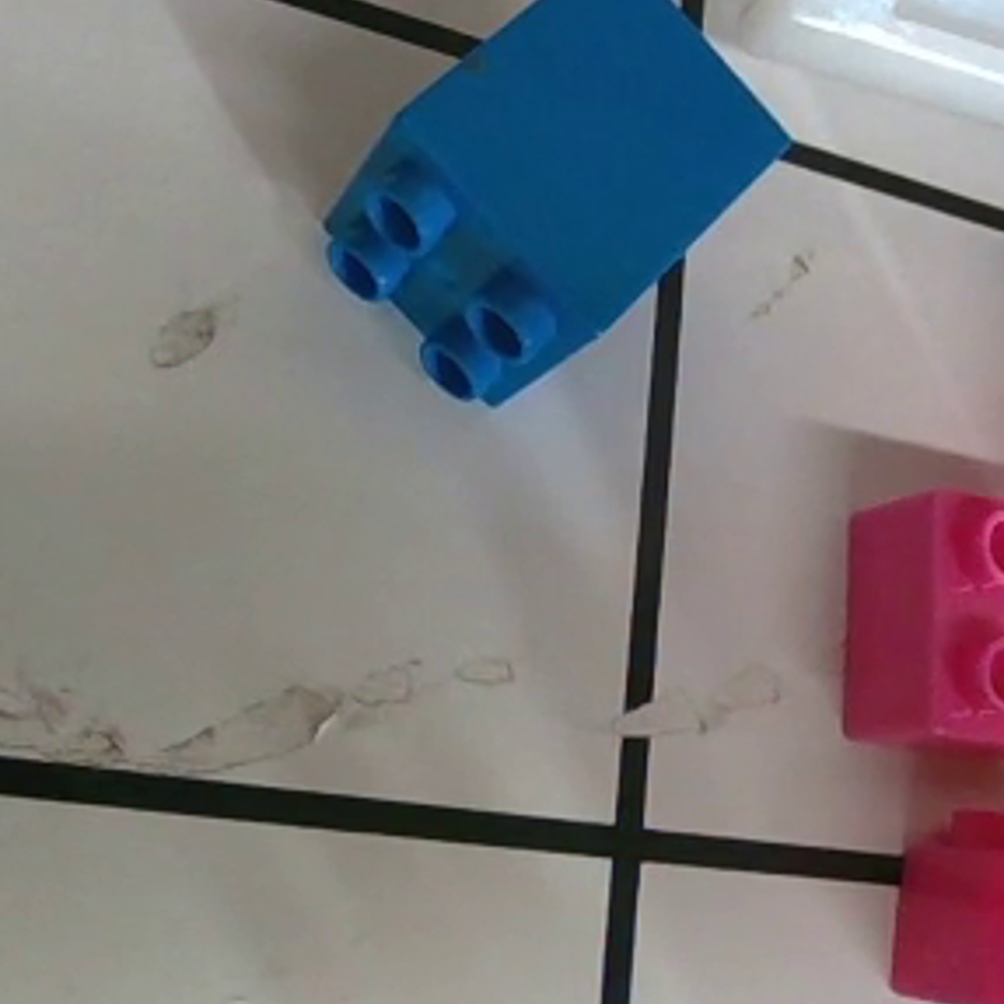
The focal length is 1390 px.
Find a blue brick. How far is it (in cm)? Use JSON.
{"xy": [550, 169], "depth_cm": 14.9}
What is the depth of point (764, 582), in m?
0.186
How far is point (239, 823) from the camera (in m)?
0.152
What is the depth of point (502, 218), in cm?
14.6
